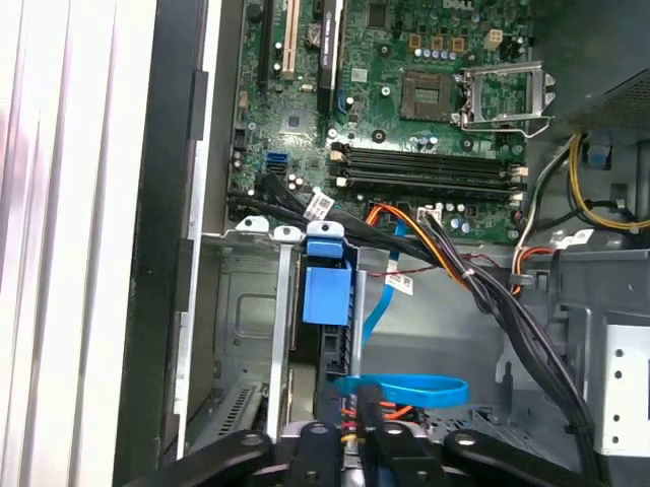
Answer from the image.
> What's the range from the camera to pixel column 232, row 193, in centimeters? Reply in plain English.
It's 31.7 cm away.
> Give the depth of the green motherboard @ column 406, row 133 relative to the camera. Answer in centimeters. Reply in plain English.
I'd say 33.7 cm.
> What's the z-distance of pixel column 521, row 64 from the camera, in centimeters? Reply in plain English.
32.6 cm or so.
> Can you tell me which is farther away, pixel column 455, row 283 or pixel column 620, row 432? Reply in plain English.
The farther one is pixel column 455, row 283.
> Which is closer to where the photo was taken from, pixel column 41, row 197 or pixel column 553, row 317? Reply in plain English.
Pixel column 553, row 317 is closer.
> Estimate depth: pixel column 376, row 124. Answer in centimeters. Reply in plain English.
Depth: 33.6 cm.
